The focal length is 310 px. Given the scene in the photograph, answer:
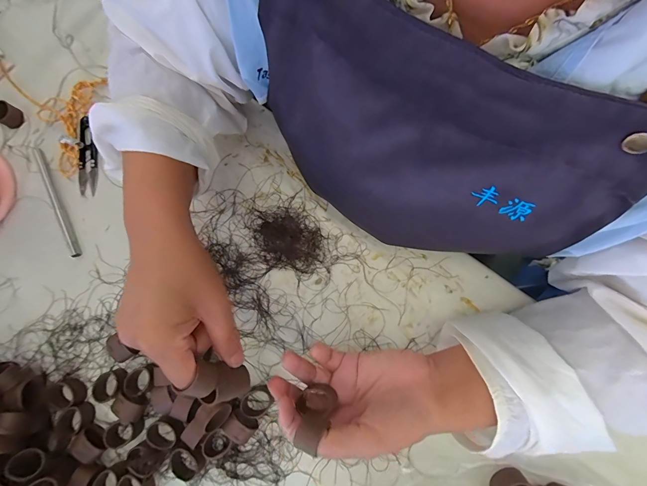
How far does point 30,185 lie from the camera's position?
372 mm

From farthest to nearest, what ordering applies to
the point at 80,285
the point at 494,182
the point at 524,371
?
1. the point at 80,285
2. the point at 524,371
3. the point at 494,182

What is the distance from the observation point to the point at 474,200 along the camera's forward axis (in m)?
0.215

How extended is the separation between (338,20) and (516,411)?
288 millimetres

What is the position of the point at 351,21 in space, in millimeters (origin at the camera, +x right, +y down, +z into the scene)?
(15, -120, 166)

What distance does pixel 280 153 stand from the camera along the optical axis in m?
0.373

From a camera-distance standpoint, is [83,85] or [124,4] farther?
[83,85]

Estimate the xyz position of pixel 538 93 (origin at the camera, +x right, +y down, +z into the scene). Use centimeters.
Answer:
(10.0, -6.9, 14.2)

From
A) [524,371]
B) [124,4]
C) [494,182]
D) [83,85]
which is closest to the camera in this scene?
[494,182]

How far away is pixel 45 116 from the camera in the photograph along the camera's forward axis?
38.1cm

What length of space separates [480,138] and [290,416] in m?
0.245

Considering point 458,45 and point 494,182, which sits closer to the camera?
point 458,45

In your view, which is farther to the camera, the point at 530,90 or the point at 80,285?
the point at 80,285

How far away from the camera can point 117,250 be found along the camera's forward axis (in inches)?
14.23

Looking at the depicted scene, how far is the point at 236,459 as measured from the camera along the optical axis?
31.1 centimetres

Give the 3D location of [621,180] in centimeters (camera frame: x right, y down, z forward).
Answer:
(16.2, -3.4, 16.6)

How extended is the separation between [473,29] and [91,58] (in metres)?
0.498

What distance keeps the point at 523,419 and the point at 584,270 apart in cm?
12.6

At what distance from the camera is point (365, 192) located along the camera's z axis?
25.2 centimetres

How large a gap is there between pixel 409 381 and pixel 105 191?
1.329 feet

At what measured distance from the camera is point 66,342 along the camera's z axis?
0.340 m

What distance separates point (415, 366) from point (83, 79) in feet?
1.695

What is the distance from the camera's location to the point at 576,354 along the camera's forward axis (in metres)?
0.224
